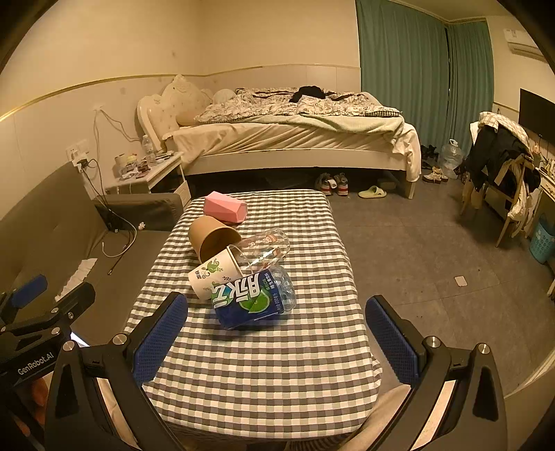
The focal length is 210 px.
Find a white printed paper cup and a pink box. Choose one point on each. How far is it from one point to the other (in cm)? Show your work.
White printed paper cup: pixel (211, 274), depth ≈ 31.0 cm
Pink box: pixel (225, 207), depth ≈ 47.8 cm
Gap across the image ≈ 12.4 cm
Depth gap = 47.8 - 31.0 = 16.8 cm
Distance = √(gap across the image² + depth gap²) = √(12.4² + 16.8²) = 20.9 cm
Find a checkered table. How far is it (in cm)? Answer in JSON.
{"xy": [277, 374], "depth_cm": 23.5}
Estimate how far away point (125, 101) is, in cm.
103.1
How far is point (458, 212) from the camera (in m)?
1.346
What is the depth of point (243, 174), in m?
1.855
